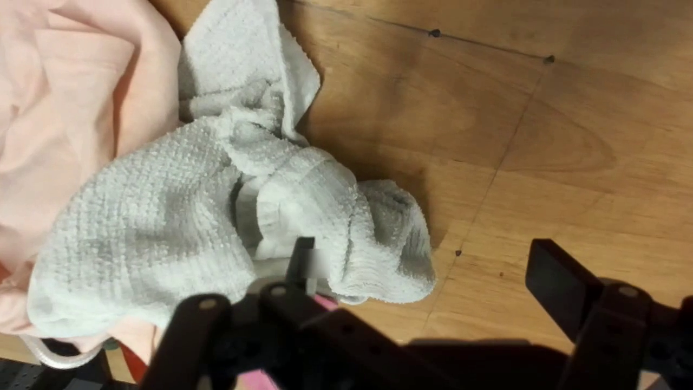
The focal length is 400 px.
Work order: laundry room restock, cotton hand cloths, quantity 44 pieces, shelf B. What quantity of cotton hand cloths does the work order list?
The work order lists 44 pieces.
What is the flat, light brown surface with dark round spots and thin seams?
It is a wooden surface, such as a floor or tabletop.
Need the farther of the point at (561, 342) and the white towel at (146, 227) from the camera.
the point at (561, 342)
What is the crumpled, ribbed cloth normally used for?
It is normally used for drying or wiping things.
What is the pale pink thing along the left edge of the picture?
A piece of pink fabric
